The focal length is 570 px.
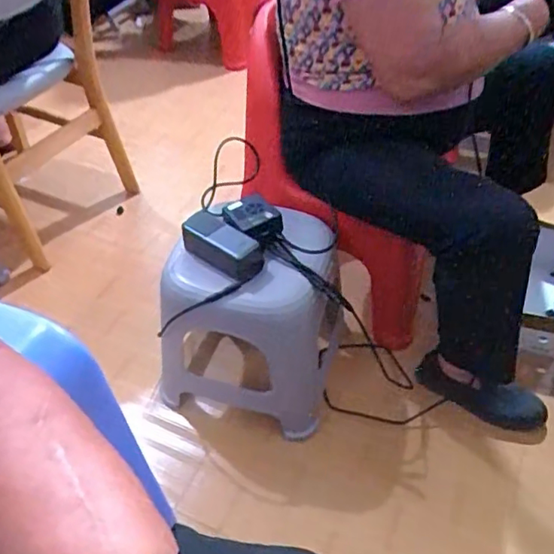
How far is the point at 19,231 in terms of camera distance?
1459 millimetres

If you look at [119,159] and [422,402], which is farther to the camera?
[119,159]

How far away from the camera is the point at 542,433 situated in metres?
1.03

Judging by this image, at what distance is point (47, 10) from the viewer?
1432mm

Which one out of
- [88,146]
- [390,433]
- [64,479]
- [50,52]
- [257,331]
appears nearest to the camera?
[64,479]

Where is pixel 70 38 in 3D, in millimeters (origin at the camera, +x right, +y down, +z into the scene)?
(-541, -625, 1494)

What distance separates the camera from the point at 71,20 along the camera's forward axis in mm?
1464

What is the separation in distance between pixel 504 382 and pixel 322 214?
473 millimetres

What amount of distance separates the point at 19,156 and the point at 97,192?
324mm

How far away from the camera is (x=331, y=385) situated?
114.4 centimetres

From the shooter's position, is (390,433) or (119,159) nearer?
(390,433)

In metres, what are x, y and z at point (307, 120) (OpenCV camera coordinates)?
(0.058, -0.299, 1.089)

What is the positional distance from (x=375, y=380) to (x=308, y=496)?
10.37 inches

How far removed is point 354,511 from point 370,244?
48.7cm

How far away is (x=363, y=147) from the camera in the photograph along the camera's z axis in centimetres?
103.7

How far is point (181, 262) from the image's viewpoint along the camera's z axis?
3.237 ft

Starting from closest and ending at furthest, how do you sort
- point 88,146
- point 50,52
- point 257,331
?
point 257,331 → point 50,52 → point 88,146

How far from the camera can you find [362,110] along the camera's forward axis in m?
1.04

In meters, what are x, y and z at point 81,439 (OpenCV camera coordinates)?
(-0.093, 0.077, 0.271)

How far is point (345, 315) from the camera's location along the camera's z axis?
1.17 meters

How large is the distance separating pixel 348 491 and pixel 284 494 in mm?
113

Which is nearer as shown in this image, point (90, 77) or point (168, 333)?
point (168, 333)

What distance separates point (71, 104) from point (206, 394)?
60.85 inches
